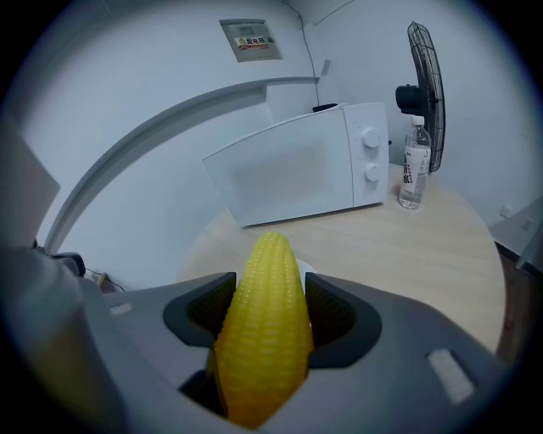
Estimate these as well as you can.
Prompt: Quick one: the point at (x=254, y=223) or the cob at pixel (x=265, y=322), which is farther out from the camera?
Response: The point at (x=254, y=223).

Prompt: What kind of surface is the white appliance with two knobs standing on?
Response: A light wooden table

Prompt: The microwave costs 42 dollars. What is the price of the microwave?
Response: The microwave costs 42 dollars.

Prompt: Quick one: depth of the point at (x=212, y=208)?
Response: 1.096 m.

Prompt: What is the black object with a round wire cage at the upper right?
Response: An electric fan

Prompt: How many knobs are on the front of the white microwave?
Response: Two

